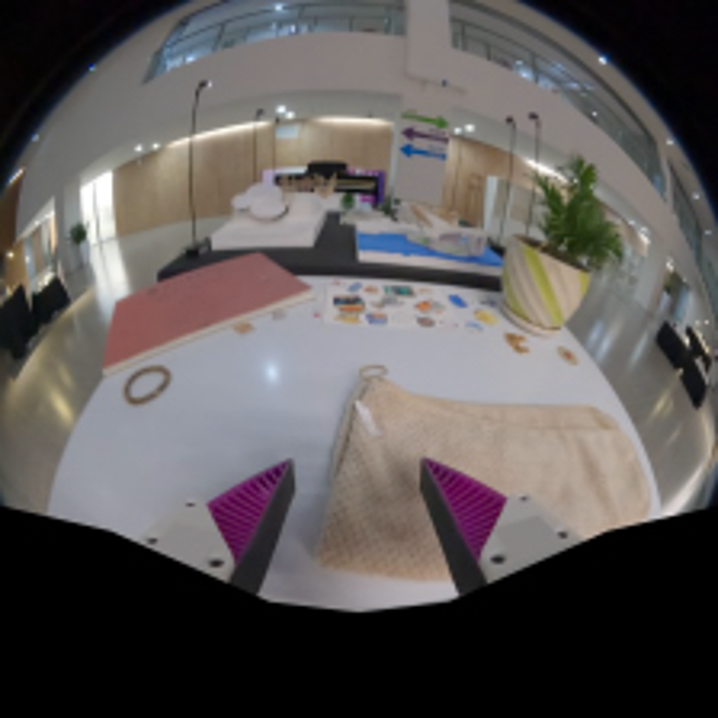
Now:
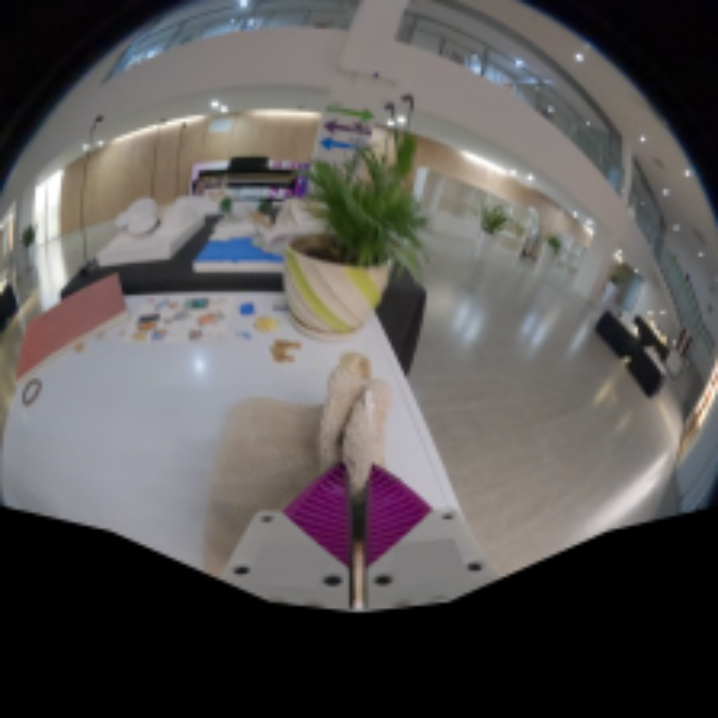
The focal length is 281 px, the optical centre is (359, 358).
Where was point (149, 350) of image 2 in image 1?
[373, 334]
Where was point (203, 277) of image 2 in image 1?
[371, 267]
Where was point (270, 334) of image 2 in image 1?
[497, 327]
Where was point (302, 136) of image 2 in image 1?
[374, 143]
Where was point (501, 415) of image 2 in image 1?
hidden
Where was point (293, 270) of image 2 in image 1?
[532, 268]
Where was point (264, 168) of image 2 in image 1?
[344, 174]
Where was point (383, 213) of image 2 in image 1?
[592, 230]
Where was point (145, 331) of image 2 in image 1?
[354, 314]
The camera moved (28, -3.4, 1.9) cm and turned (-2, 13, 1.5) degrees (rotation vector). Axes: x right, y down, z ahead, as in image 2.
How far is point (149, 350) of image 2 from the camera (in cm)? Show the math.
Same point in image 1: (373, 334)
Lens distortion: too large to triangulate
Depth: about 36.5 cm
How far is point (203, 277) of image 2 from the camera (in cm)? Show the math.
Same point in image 1: (371, 267)
Lens distortion: too large to triangulate
Depth: about 61.7 cm
